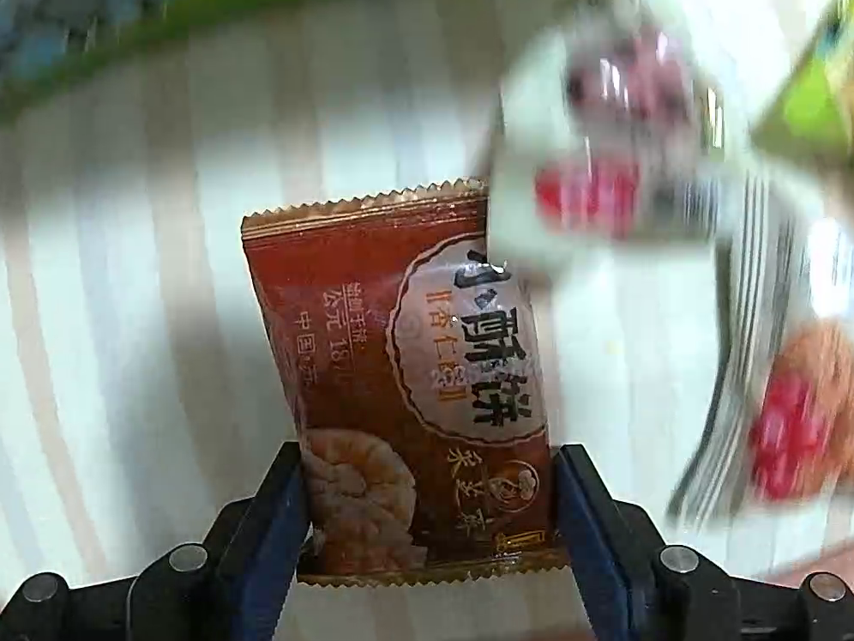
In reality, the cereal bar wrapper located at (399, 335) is 5.0 cm wide.
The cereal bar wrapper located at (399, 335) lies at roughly 10.1 cm from the camera.
